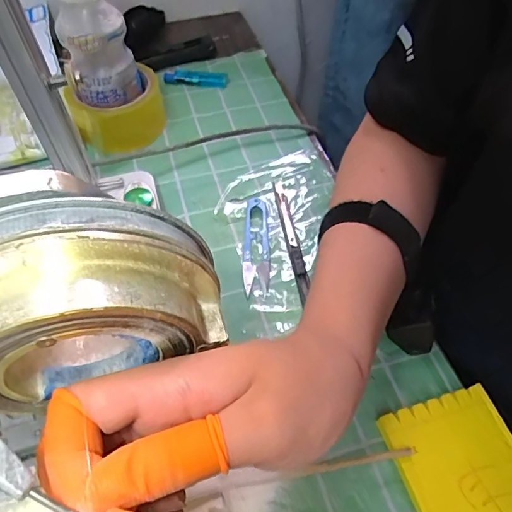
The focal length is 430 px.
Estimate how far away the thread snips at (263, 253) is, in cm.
39.5
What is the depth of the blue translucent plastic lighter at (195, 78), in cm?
53.7
